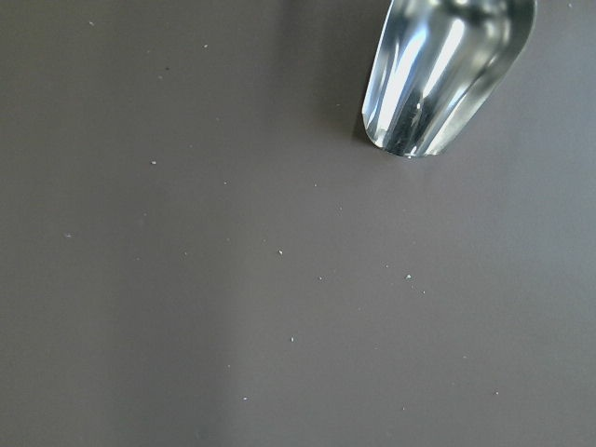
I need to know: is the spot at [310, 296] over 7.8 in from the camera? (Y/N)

Y

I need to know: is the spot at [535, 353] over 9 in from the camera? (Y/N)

Y

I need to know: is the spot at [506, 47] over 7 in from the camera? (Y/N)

Y

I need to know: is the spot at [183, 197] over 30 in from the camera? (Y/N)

N

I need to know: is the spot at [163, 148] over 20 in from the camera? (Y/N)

N

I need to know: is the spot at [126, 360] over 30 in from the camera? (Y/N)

N

